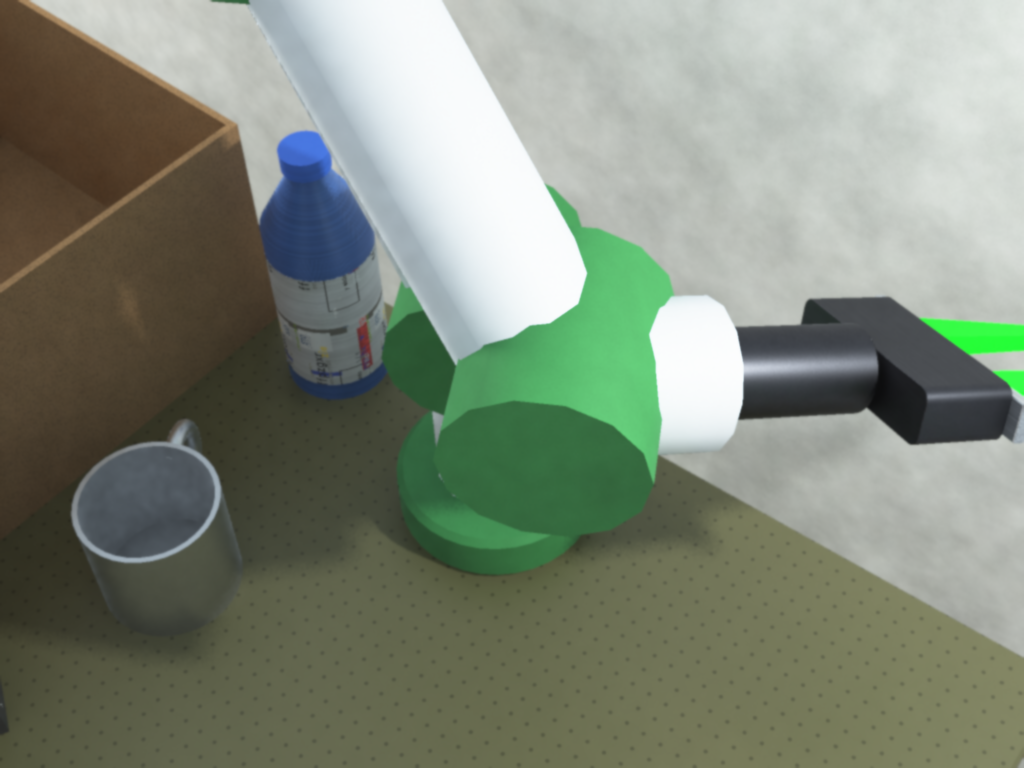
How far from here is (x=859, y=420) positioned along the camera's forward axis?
1153mm

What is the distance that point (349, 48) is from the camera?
611 millimetres

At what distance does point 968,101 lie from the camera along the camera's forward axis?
90.4cm

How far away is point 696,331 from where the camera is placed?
65.8cm

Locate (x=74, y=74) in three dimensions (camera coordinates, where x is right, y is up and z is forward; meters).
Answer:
(-0.288, 0.204, 1.024)

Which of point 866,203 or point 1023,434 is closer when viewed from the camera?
point 1023,434

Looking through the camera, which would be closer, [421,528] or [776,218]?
[421,528]

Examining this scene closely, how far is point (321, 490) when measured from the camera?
962mm

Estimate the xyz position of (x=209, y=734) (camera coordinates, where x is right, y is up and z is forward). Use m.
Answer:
(-0.167, -0.193, 0.857)

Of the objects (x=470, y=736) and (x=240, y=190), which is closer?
(x=470, y=736)

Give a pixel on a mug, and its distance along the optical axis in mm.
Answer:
(156, 520), 942 mm

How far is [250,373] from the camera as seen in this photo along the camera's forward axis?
1.025 m

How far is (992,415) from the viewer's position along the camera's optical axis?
0.687 meters

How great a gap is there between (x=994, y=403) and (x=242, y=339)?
1.738ft

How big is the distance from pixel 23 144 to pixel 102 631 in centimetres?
43.1

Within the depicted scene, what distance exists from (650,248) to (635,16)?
0.205m

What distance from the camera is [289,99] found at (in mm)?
1354

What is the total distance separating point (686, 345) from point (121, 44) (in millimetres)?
981
